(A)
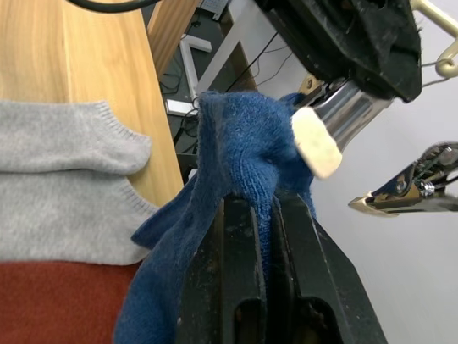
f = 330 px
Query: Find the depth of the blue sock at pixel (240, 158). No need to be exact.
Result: 87mm
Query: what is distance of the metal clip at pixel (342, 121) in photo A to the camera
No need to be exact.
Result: 103mm
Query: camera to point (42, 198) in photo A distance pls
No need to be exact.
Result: 255mm
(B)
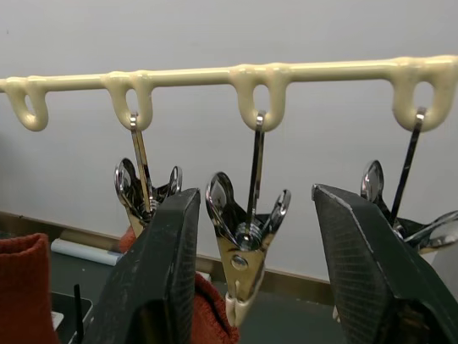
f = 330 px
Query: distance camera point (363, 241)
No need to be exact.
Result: 71mm
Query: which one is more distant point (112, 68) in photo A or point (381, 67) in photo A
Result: point (112, 68) in photo A
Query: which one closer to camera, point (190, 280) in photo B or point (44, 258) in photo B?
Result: point (190, 280) in photo B
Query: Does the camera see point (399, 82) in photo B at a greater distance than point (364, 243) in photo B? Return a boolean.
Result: true
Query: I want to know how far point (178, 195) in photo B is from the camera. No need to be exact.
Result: 94mm
